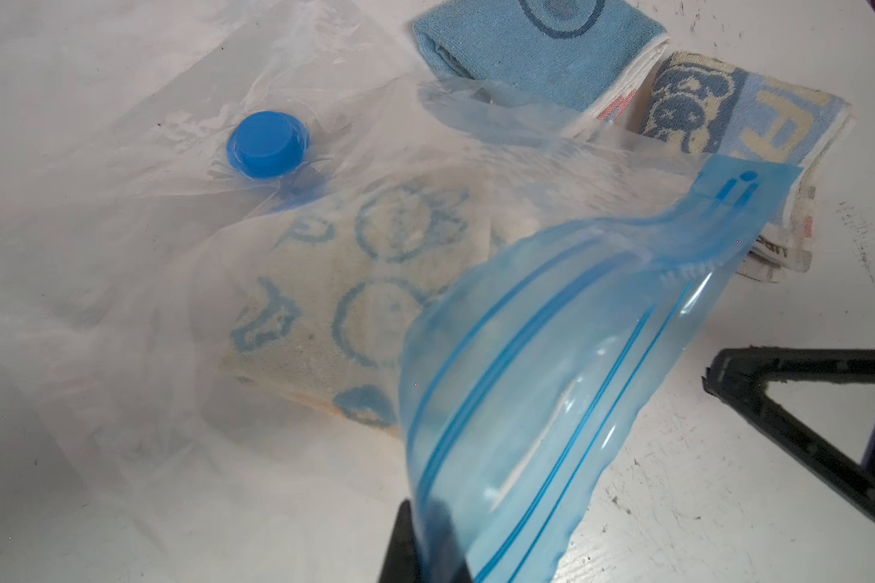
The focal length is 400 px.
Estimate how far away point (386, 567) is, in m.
0.07
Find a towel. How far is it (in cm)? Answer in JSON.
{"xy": [540, 32], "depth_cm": 29.3}
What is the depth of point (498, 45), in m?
0.29
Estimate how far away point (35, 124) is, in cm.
26.2
